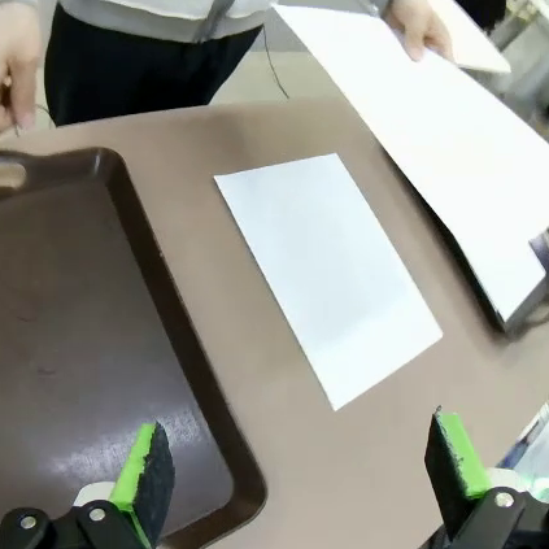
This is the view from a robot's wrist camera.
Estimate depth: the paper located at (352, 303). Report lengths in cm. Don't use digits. Fifty-six centimetres
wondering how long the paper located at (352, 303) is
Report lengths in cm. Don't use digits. Twenty-nine centimetres
